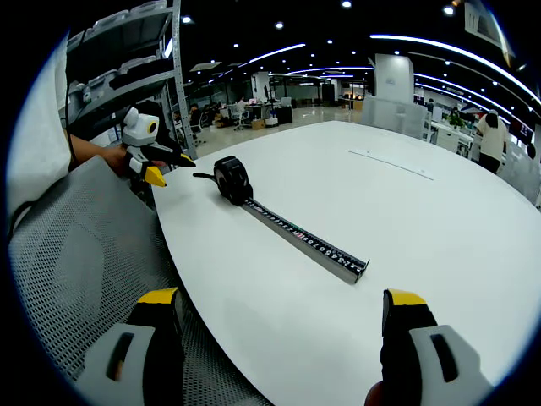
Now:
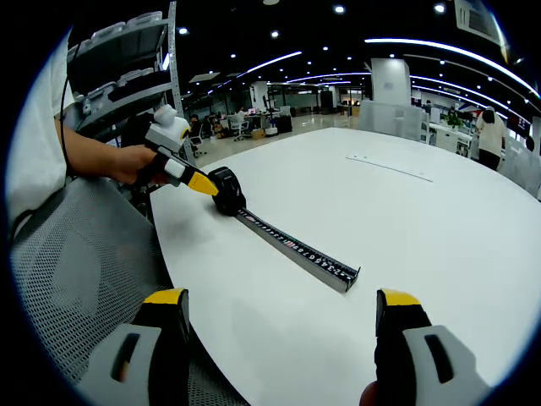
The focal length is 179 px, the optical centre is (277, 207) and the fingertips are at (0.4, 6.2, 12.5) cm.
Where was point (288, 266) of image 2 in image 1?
[297, 256]
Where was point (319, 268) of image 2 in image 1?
[329, 260]
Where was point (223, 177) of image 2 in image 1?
[231, 166]
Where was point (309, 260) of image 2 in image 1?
[319, 251]
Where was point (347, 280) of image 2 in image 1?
[357, 272]
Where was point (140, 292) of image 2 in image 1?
[145, 284]
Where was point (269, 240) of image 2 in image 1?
[277, 231]
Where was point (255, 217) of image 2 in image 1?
[263, 208]
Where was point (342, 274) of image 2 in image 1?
[352, 266]
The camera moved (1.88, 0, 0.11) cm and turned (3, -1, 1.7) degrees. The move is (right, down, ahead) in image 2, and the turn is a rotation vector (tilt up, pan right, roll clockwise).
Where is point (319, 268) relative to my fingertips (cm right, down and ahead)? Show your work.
In image 1: (329, 260)
Lens distortion: too large to triangulate
Depth by eye ~ 20.3 cm
Right of the camera ~ 5.0 cm
Down from the camera ~ 7.3 cm
Offset = (right, down, depth) - fingertips = (5.0, 7.3, 20.3) - (0.4, 6.2, 12.5) = (4.6, 1.1, 7.8) cm
Between the fingers? no
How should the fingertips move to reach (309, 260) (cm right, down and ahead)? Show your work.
In image 1: (319, 251)
Lens distortion: small
Without the rotation = (319, 251) rotated by (-3, 1, -1.7) degrees = (324, 260)
Parallax in x = 324 - 309 = 15 px
Pixels from centre = 324 - 277 = 47 px
Depth = (focal length * move right - pixels from centre * move ahead) / parallax = (179 * 1.88 - 47 * 0.11) / 15 = (336.52 - 5.17) / 15 = 331.35 / 15 = 22.1 cm
Right of the camera ~ 4.1 cm
Down from the camera ~ 6.8 cm
Offset = (right, down, depth) - fingertips = (4.1, 6.8, 22.1) - (0.4, 6.2, 12.5) = (3.7, 0.6, 9.6) cm
Between the fingers? no
